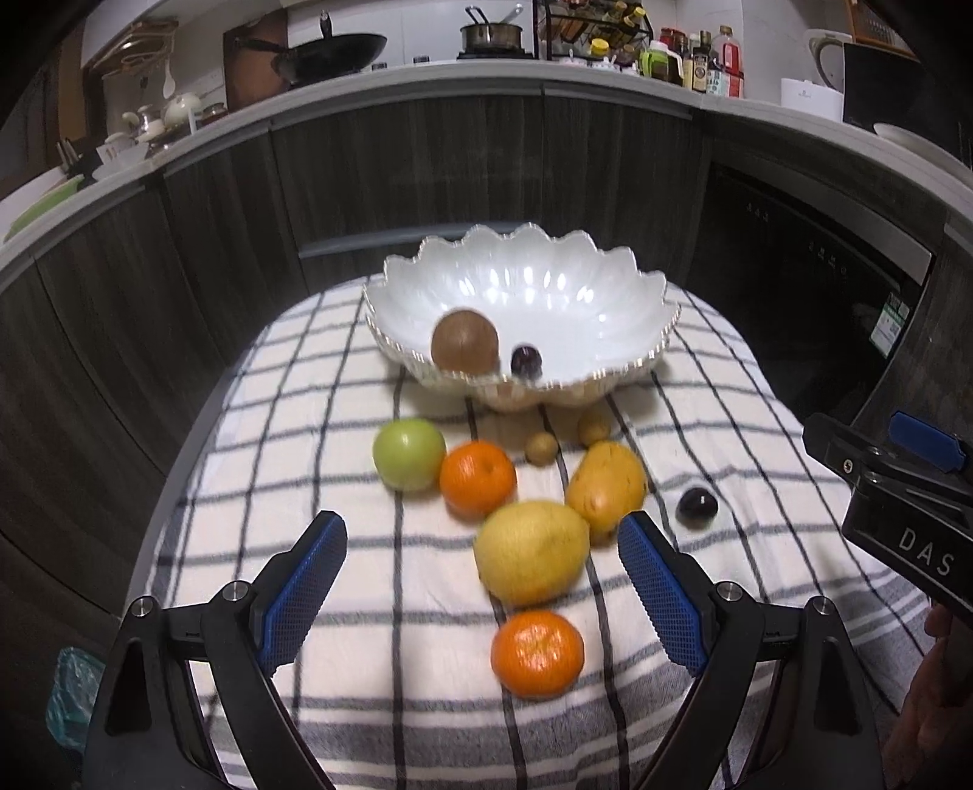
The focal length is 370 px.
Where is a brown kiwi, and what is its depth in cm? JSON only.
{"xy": [464, 335], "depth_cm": 28.8}
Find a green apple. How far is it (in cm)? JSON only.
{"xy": [410, 448], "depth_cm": 22.6}
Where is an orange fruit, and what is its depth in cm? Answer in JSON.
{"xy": [539, 651], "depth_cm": 14.2}
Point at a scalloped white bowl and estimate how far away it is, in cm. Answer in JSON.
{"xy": [599, 319], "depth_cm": 37.6}
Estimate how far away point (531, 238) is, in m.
0.416
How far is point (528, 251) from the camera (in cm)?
42.0
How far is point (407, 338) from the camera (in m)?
0.339
